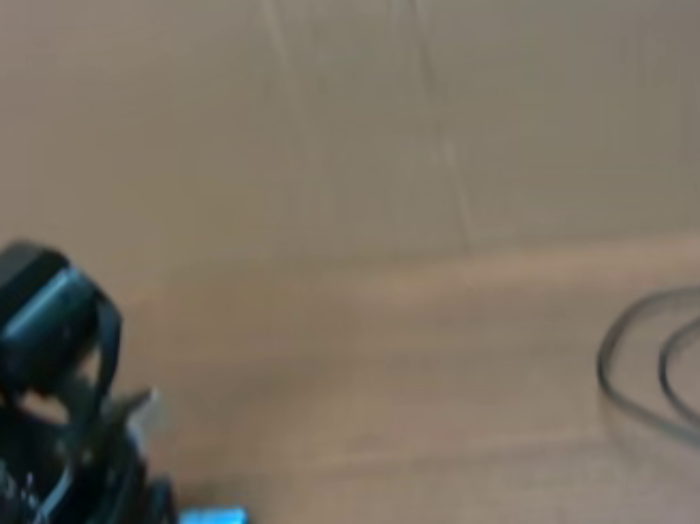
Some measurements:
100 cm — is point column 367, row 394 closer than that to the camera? Yes
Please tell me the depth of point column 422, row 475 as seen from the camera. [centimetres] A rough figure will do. 48 cm
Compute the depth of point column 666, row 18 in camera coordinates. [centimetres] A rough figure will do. 54 cm
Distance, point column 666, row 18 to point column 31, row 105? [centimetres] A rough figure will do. 65 cm
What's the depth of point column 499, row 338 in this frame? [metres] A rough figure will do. 0.58 m
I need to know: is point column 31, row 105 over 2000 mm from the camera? No
